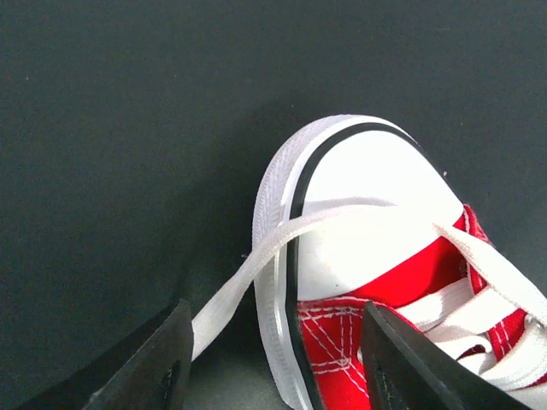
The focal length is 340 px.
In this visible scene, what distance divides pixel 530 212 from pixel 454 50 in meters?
0.10

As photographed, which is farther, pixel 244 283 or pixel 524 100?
pixel 524 100

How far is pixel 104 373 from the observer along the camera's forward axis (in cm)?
5.7

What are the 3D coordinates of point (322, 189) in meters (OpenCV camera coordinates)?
(0.014, -0.005, 0.099)

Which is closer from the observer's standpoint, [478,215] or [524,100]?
[478,215]

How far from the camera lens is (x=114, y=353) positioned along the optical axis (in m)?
0.06

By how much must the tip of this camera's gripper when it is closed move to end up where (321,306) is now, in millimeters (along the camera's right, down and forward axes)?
(13, -5, 1)

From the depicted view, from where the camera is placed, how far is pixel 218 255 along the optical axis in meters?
0.13

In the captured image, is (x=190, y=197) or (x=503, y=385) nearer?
(x=503, y=385)

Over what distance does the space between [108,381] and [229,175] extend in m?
0.09

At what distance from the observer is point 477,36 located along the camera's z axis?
18.9cm

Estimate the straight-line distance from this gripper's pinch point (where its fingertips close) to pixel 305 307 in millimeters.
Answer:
10

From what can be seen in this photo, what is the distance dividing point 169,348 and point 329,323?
0.148 feet

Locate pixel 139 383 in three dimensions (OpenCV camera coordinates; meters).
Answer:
(-0.025, 0.033, 0.062)

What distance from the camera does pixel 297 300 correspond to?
99 mm

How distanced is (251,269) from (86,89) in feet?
0.31

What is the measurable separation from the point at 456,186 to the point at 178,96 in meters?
0.14

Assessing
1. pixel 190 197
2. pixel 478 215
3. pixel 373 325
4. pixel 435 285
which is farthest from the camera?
pixel 478 215

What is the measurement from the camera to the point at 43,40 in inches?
4.89

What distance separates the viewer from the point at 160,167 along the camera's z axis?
5.03 inches

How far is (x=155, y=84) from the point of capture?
0.13 m

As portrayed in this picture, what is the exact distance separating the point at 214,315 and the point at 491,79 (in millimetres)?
193

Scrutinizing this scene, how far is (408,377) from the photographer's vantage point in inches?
2.52

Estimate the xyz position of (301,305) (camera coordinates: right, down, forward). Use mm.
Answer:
(8, 29, 98)

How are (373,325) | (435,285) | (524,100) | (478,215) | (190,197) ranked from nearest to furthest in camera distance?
(373,325), (435,285), (190,197), (478,215), (524,100)

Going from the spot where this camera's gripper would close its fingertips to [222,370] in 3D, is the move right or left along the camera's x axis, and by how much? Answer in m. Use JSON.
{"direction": "left", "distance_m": 0.019}

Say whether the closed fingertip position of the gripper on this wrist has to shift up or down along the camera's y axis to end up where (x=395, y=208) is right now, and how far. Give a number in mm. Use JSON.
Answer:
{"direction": "up", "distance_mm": 33}
